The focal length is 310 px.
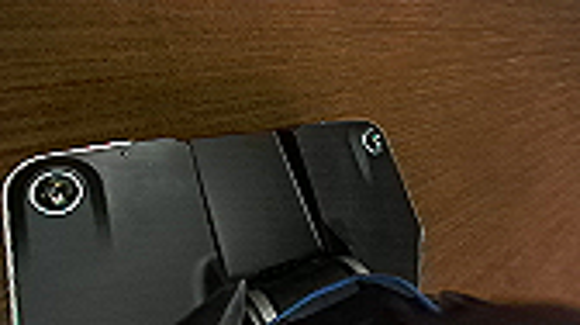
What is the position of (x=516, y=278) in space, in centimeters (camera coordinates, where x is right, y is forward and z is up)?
(86.8, 120.8, -44.2)

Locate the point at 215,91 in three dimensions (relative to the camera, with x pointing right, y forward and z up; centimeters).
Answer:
(-17.7, 75.0, 17.1)

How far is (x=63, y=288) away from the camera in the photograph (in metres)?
0.39

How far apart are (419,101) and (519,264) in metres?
0.77

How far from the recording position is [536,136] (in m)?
1.40

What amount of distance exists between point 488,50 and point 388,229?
1.08m

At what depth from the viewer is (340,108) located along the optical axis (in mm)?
928

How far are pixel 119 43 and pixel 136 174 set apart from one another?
48.0 centimetres

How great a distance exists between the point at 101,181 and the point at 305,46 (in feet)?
2.17

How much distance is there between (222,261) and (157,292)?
0.10 metres

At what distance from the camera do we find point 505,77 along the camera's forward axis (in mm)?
1317

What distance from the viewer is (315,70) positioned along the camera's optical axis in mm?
916

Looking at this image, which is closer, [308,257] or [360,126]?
[308,257]

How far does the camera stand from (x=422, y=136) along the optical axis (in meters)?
1.07

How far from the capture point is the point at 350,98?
90.3cm

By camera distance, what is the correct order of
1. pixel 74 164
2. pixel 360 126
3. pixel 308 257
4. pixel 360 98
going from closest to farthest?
1. pixel 74 164
2. pixel 308 257
3. pixel 360 126
4. pixel 360 98

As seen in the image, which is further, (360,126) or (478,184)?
(478,184)

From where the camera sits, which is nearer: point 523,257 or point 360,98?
point 360,98

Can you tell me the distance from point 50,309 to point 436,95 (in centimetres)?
115.7

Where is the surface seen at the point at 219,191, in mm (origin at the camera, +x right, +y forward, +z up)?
(-120, 535, -49)

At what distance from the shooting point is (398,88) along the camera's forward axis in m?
1.05

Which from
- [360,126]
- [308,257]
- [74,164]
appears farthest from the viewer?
[360,126]

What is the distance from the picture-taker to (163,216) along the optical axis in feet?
1.49
